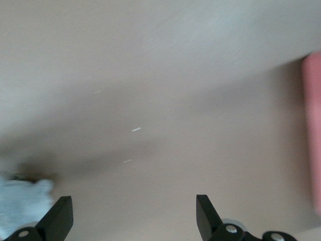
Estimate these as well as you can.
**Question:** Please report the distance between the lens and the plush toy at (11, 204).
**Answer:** 33.3 centimeters

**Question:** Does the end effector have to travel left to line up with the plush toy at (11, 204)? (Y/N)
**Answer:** Y

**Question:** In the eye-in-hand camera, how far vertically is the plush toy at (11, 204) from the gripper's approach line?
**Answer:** 9.2 centimeters down

